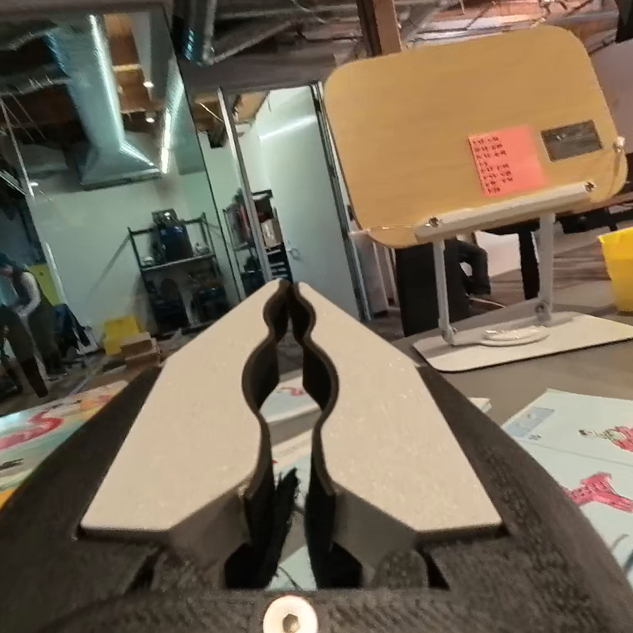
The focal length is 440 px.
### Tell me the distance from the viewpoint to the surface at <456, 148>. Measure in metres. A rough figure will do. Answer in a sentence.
Measured from the camera, the surface at <456, 148> is 0.5m away.

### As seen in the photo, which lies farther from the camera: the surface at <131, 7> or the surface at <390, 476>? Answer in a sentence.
Between the surface at <131, 7> and the surface at <390, 476>, the object deeper in the scene is the surface at <131, 7>.

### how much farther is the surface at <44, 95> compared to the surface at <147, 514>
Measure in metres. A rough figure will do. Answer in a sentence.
The depth gap between the surface at <147, 514> and the farther surface at <44, 95> is 4.6m.

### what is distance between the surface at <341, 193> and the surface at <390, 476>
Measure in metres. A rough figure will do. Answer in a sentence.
The vector from the surface at <341, 193> to the surface at <390, 476> has a length of 4.6m.

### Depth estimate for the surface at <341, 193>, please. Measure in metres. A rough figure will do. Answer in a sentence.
The image puts the surface at <341, 193> at a depth of 4.4m.

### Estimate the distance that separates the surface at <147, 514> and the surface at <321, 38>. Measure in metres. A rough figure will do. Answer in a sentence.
The estimated distance from the surface at <321, 38> to the surface at <147, 514> is 4.8m.

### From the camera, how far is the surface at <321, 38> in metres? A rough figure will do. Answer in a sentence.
The camera sees the surface at <321, 38> at a depth of 4.1m.

